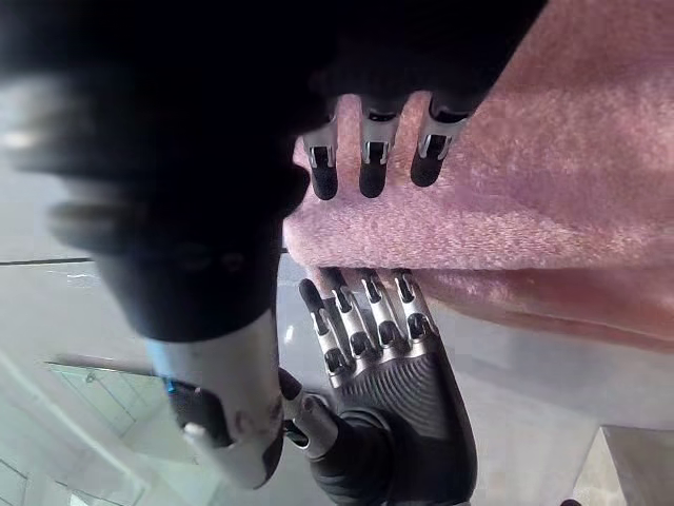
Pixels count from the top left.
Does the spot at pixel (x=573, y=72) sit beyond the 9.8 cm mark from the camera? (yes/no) Yes
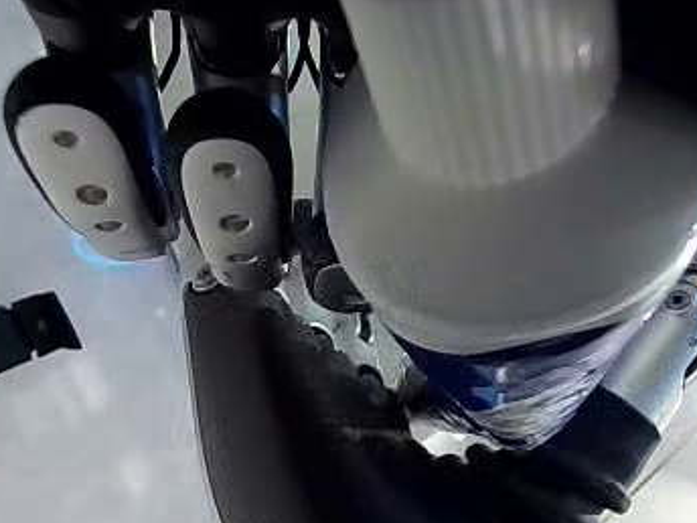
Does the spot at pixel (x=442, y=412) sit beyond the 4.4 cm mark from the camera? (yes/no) Yes
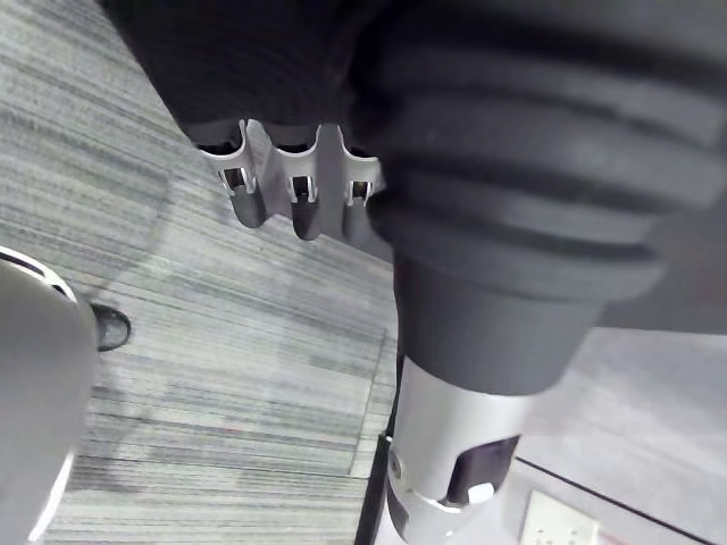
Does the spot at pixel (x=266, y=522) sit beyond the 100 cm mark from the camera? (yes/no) No
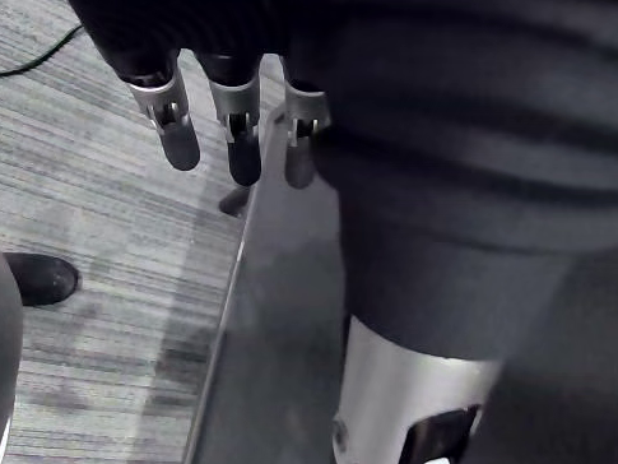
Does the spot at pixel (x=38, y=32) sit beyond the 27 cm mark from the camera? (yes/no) Yes
